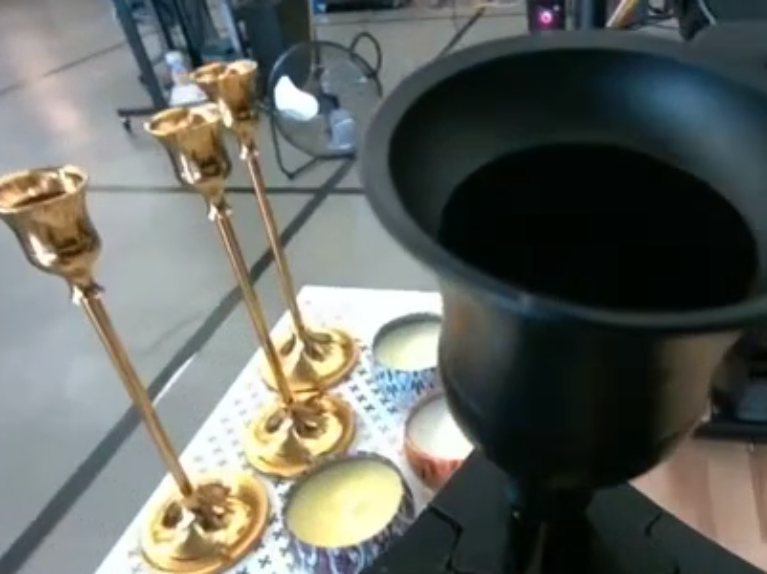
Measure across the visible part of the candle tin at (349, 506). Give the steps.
Actual span ~ 6.2 cm
Endpoints: (295, 561), (392, 464)
Span in the image = sqrt((392 - 295)**2 + (561 - 464)**2) = 137 px
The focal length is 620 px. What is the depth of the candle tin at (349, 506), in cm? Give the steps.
Distance from the camera = focal length * actual span / span in the image = 620 * 6.2 / 137 = 28.1 cm
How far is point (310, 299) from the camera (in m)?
0.447
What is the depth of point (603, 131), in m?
0.080
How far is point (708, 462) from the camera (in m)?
0.479
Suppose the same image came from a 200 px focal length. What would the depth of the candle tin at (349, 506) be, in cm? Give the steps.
Distance from the camera = focal length * actual span / span in the image = 200 * 6.2 / 137 = 9.1 cm
